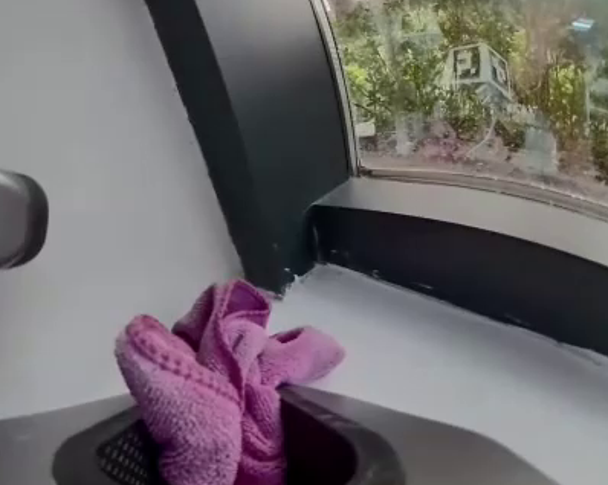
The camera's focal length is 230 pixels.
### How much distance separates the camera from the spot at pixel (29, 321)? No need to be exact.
0.06 m

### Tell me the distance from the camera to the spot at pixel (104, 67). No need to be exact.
0.08 m

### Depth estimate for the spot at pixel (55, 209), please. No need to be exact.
0.07 m

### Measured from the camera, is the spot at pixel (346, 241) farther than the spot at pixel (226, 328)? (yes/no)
yes

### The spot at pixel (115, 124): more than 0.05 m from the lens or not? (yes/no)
yes

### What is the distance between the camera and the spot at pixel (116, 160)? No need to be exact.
0.10 m

